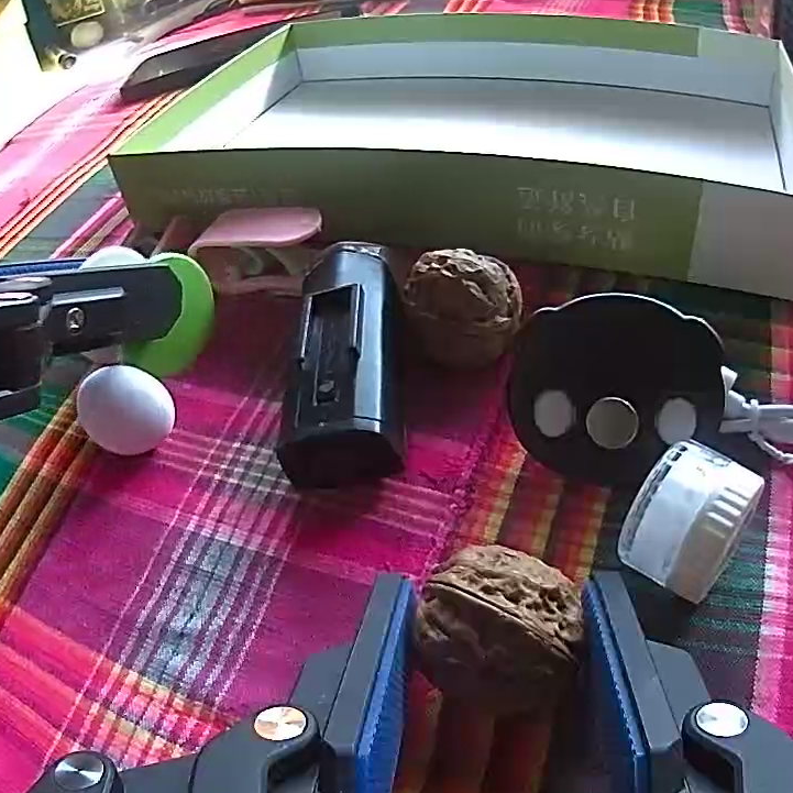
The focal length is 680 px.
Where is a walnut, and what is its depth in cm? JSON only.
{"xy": [498, 620], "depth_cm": 10.3}
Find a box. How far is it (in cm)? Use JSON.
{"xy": [658, 150], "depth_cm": 24.0}
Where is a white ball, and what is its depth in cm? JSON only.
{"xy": [125, 412], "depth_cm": 14.6}
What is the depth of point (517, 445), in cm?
15.6
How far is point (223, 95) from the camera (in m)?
0.258
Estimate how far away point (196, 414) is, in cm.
16.8
